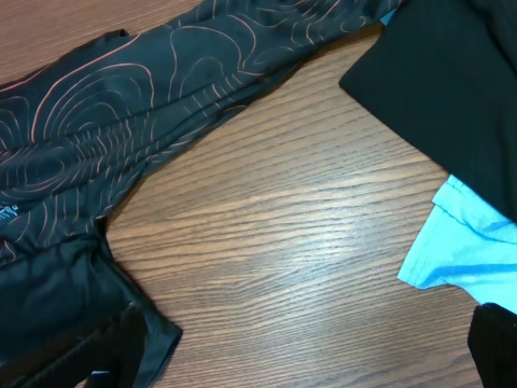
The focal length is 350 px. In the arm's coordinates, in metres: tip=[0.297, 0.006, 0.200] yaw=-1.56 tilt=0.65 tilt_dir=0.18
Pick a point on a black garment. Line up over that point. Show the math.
Black garment: at (493, 77)
Spot straight below the gripper: (339, 284)
Error right in the image ≈ 0.137 m
Error up in the image ≈ 0.177 m
Image right, in the arm's axes = (cos(yaw), sin(yaw)) = (cos(-1.56), sin(-1.56)) = (0.011, -1.000)
Image up, in the arm's axes = (-sin(yaw), cos(yaw)) = (1.000, 0.011)
Move = error right * image right + error up * image up = 0.137 * (0.011, -1.000) + 0.177 * (1.000, 0.011) = (0.179, -0.135) m
Target = tip + move = (0.297, 0.006) + (0.179, -0.135) = (0.476, -0.129) m
Distance to move = sqrt(0.179^2 + (-0.135)^2) = 0.224 m
Lined up before moving (within 0.02 m)? 0.224 >= 0.02, so no
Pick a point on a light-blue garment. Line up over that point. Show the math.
Light-blue garment: at (474, 252)
Spot straight below the gripper: (339, 284)
Error right in the image ≈ 0.111 m
Error up in the image ≈ 0.027 m
Image right, in the arm's axes = (cos(yaw), sin(yaw)) = (cos(-1.56), sin(-1.56)) = (0.011, -1.000)
Image up, in the arm's axes = (-sin(yaw), cos(yaw)) = (1.000, 0.011)
Move = error right * image right + error up * image up = 0.111 * (0.011, -1.000) + 0.027 * (1.000, 0.011) = (0.028, -0.111) m
Target = tip + move = (0.297, 0.006) + (0.028, -0.111) = (0.325, -0.105) m
Distance to move = sqrt(0.028^2 + (-0.111)^2) = 0.114 m
Lined up before moving (within 0.02 m)? 0.114 >= 0.02, so no
